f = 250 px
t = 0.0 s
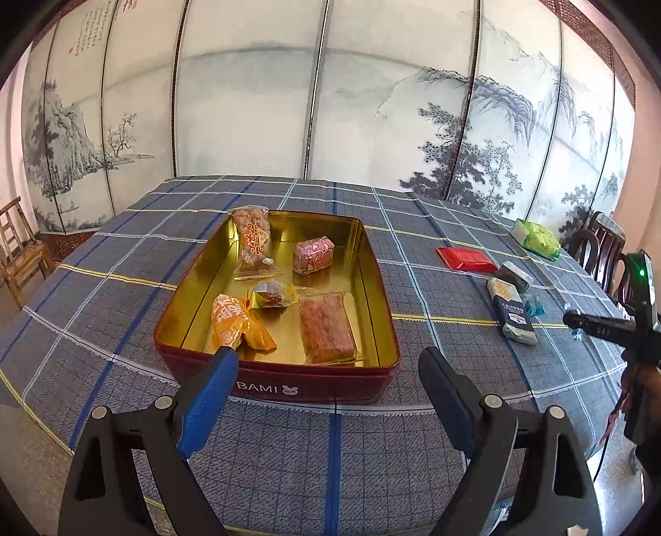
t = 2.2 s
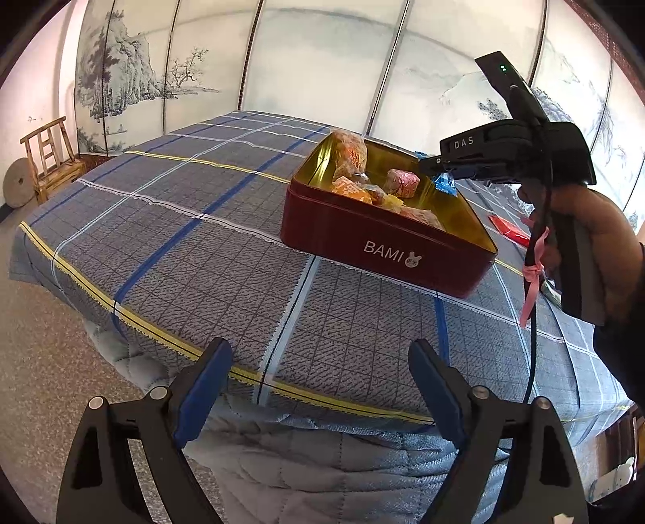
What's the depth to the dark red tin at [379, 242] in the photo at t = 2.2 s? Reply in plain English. The distance from the camera to the dark red tin at [379, 242] in the photo at t = 2.2 s is 17.3 centimetres.
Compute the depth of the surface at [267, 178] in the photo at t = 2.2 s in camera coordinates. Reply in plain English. The z-distance from the camera to the surface at [267, 178] in the photo at t = 2.2 s is 27.1 centimetres.
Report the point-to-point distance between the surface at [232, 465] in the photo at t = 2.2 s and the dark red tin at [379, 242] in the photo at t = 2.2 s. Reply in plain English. The vector from the surface at [232, 465] in the photo at t = 2.2 s to the dark red tin at [379, 242] in the photo at t = 2.2 s has a length of 24.8 centimetres.
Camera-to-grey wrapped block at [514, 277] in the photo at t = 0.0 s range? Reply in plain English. Seen from the camera, the grey wrapped block at [514, 277] in the photo at t = 0.0 s lies at a depth of 34.0 centimetres.
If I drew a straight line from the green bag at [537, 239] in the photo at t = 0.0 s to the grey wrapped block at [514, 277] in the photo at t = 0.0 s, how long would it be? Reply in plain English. Between the green bag at [537, 239] in the photo at t = 0.0 s and the grey wrapped block at [514, 277] in the photo at t = 0.0 s, the distance is 27.9 centimetres.
